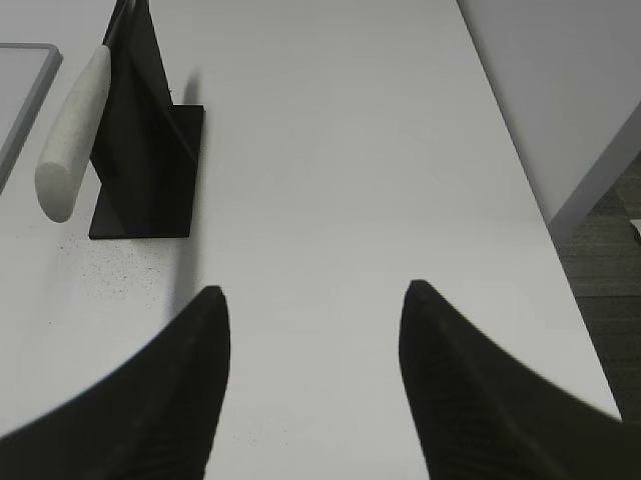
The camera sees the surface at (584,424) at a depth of 65 mm.
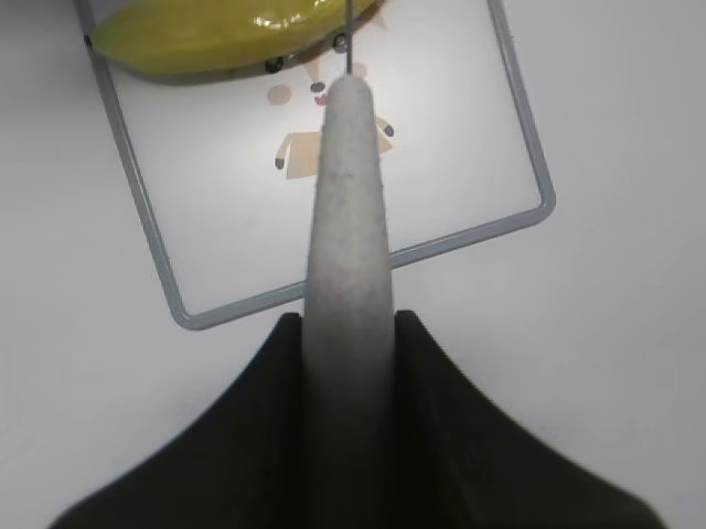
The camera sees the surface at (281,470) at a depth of 77 mm.
